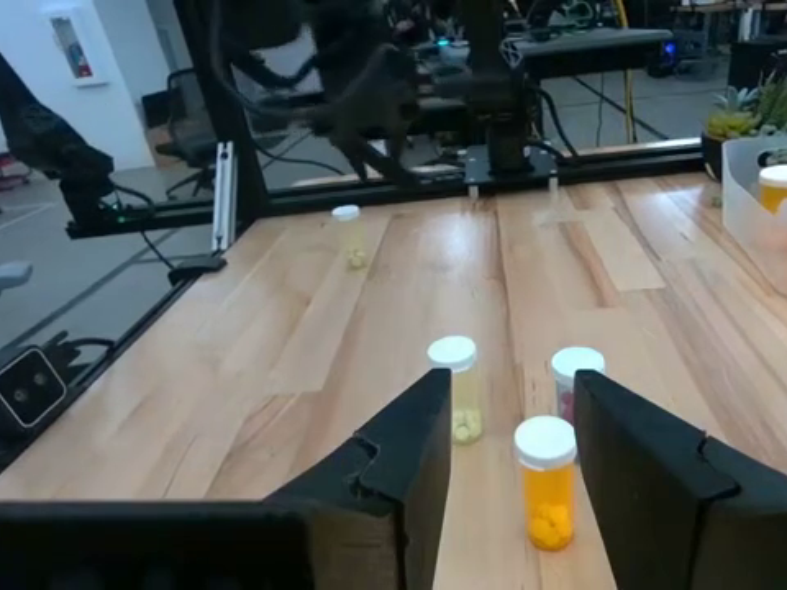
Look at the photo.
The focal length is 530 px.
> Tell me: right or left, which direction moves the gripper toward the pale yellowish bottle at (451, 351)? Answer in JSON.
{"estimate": "left"}
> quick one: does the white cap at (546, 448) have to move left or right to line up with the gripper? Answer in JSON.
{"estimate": "left"}
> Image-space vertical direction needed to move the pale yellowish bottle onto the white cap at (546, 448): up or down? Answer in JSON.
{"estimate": "down"}
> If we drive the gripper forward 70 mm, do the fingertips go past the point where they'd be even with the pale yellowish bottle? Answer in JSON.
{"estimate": false}
